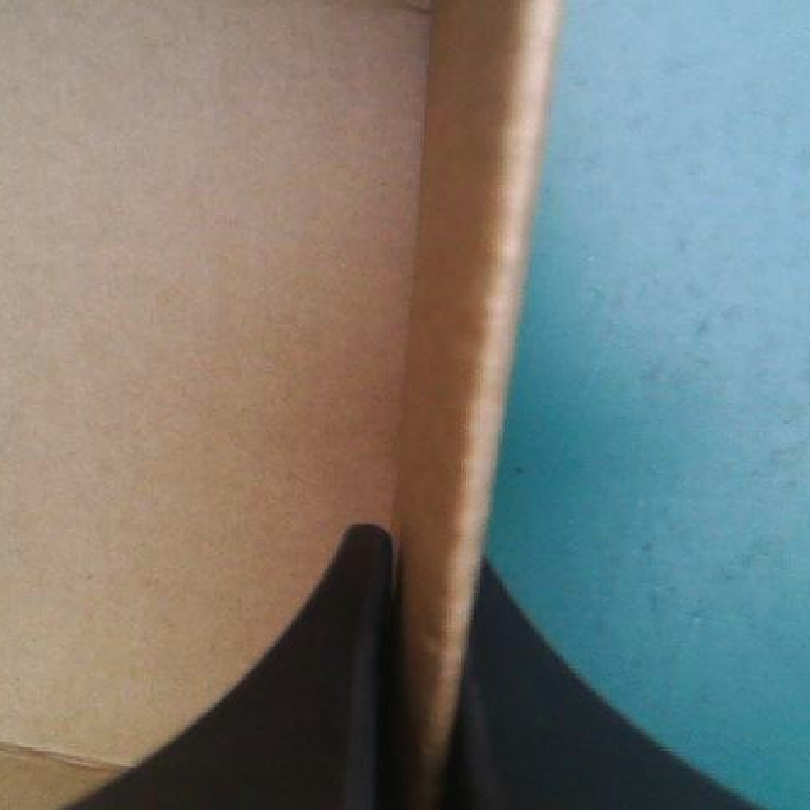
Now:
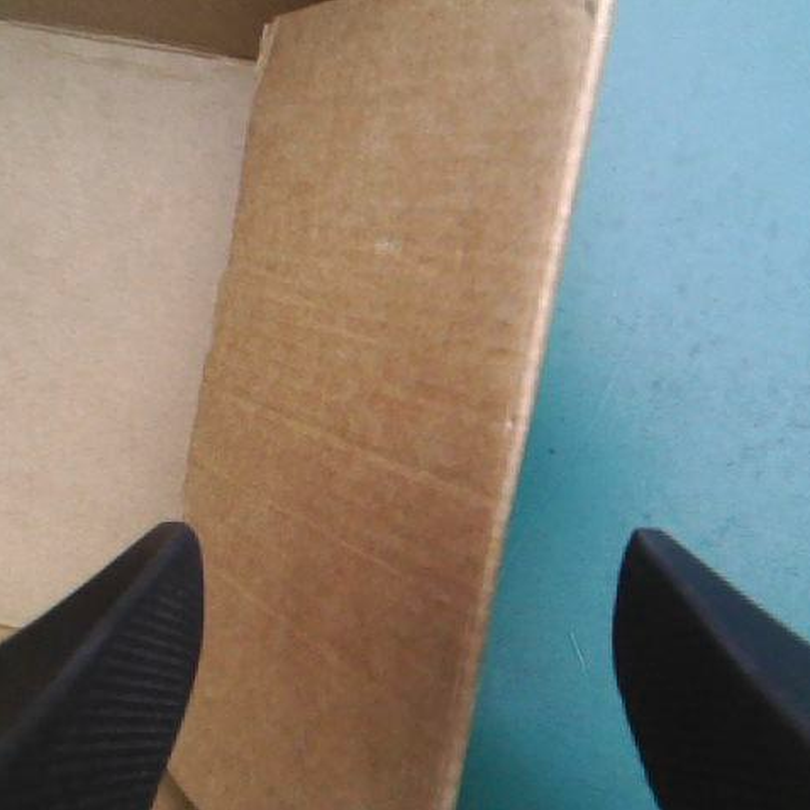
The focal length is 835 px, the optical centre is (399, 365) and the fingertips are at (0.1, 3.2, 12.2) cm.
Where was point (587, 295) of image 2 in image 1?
[555, 261]
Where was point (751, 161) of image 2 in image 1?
[773, 60]
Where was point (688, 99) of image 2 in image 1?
out of view
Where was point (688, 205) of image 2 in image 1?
[687, 129]
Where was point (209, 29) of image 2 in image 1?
out of view
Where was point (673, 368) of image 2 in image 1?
[673, 353]
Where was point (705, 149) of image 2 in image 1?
[708, 48]
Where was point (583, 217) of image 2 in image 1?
[550, 158]
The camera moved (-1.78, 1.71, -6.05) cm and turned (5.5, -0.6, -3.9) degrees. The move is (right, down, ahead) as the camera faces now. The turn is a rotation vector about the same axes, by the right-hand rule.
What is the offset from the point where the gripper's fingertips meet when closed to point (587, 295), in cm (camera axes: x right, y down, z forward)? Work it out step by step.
In image 1: (555, 261)
Lens distortion: small
Corrected for the turn = (555, 261) rotated by (-5.5, 0.6, 3.9) degrees = (567, 353)
Parallax in y = 353 − 295 = 58 px
Pixels from centre = 353 − 365 = -12 px
Depth = (focal length × move down − pixels from centre × move ahead) ÷ parallax = (835 × 1.71 − (-12) × (-6.05)) ÷ 58 = (1427.85 − 72.6) ÷ 58 = 1355.25 ÷ 58 = 23.4 cm
Right of the camera = (x − centre x) × depth ÷ focal length = (587 − 399) × 23.4 ÷ 835 = 5.3 cm
Down from the camera = (y − centre y) × depth ÷ focal length = (295 − 365) × 23.4 ÷ 835 = -2.0 cm
From the fingertips = (right, down, depth) − fingertips = (5.3, -2.0, 23.4) − (0.1, 3.2, 12.2) = (5.2, -5.2, 11.2) cm
Between the fingers? no
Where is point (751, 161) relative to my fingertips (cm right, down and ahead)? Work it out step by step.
In image 1: (773, 60)
Lens distortion: small
Corrected for the turn = (773, 60) rotated by (-5.5, 0.6, 3.9) degrees = (790, 172)
Parallax in x = 790 − 751 = 39 px
Pixels from centre = 790 − 399 = 391 px
Depth = (focal length × move right − pixels from centre × move ahead) ÷ parallax = (835 × (-1.78) − 391 × (-6.05)) ÷ 39 = (-1486.3 − (-2365.55)) ÷ 39 = 879.25 ÷ 39 = 22.5 cm
Right of the camera = (x − centre x) × depth ÷ focal length = (751 − 399) × 22.5 ÷ 835 = 9.5 cm
Down from the camera = (y − centre y) × depth ÷ focal length = (161 − 365) × 22.5 ÷ 835 = -5.5 cm
From the fingertips = (right, down, depth) − fingertips = (9.5, -5.5, 22.5) − (0.1, 3.2, 12.2) = (9.4, -8.7, 10.3) cm
Between the fingers? no
